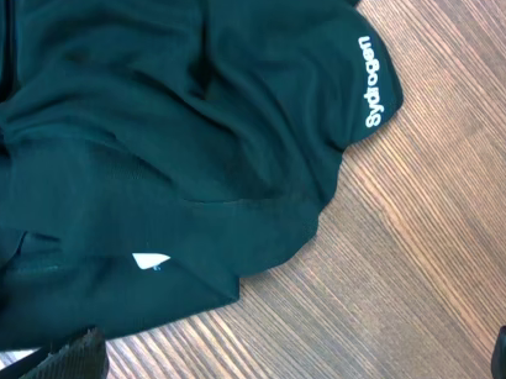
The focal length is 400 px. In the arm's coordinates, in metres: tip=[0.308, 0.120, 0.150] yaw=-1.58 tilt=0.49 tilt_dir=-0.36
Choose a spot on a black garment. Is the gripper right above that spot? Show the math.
Black garment: at (138, 111)
Going straight down, the gripper lands at: (261, 269)
Error right in the image: about -0.061 m
Error up in the image: about 0.078 m
Image right, in the arm's axes = (cos(yaw), sin(yaw)) = (cos(-1.58), sin(-1.58)) = (-0.009, -1.000)
Image up, in the arm's axes = (-sin(yaw), cos(yaw)) = (1.000, -0.009)
Move = error right * image right + error up * image up = -0.061 * (-0.009, -1.000) + 0.078 * (1.000, -0.009) = (0.079, 0.060) m
Target = tip + move = (0.308, 0.120) + (0.079, 0.060) = (0.387, 0.180) m
Length of the move = sqrt(0.079^2 + 0.060^2) = 0.099 m
Lined up (within 0.02 m)? 0.099 >= 0.02, so no
